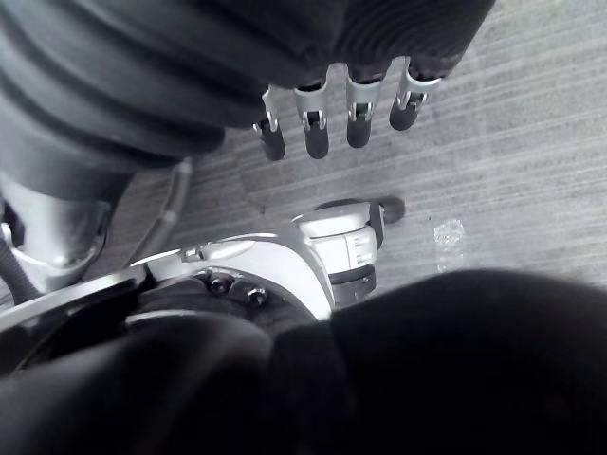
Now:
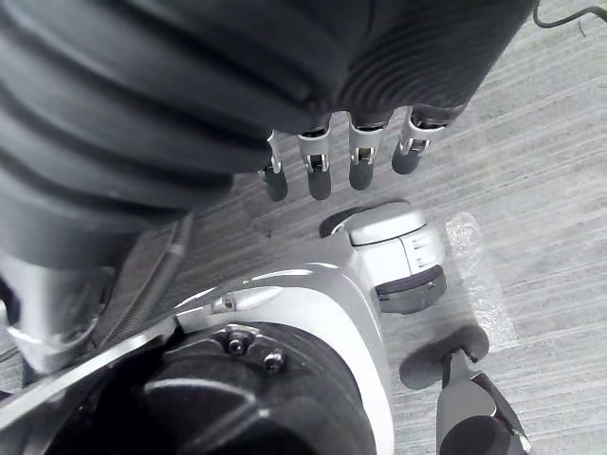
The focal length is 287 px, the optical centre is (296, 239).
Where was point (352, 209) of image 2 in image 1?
[347, 199]
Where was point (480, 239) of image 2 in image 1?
[465, 247]
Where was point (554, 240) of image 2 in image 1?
[534, 260]
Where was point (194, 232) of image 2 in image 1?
[190, 197]
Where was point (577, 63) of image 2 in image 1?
[598, 86]
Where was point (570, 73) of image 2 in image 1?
[589, 96]
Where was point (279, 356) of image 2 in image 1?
moved
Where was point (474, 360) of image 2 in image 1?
hidden
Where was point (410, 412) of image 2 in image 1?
hidden
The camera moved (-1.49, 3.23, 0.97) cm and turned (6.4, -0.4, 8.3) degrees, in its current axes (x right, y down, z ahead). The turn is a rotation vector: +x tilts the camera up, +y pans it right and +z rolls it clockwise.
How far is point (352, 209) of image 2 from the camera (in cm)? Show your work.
Same point in image 1: (347, 199)
Lens distortion: small
With the camera's turn undone = (347, 199) rotated by (-6.4, 0.4, -8.3) degrees = (345, 224)
Shift in y = 224 − 209 = 15 px
Pixels from centre = 224 − 239 = -15 px
Depth = (focal length × move down − pixels from centre × move ahead) ÷ shift = (287 × 3.23 − (-15) × 0.97) ÷ 15 = (927.01 − (-14.55)) ÷ 15 = 941.56 ÷ 15 = 62.8 cm
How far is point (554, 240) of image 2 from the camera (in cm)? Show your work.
Same point in image 1: (534, 260)
Lens distortion: small
With the camera's turn undone = (534, 260) rotated by (-6.4, 0.4, -8.3) degrees = (542, 257)
Shift in y = 257 − 240 = 17 px
Pixels from centre = 257 − 239 = 18 px
Depth = (focal length × move down − pixels from centre × move ahead) ÷ shift = (287 × 3.23 − 18 × 0.97) ÷ 17 = (927.01 − 17.46) ÷ 17 = 909.55 ÷ 17 = 53.5 cm
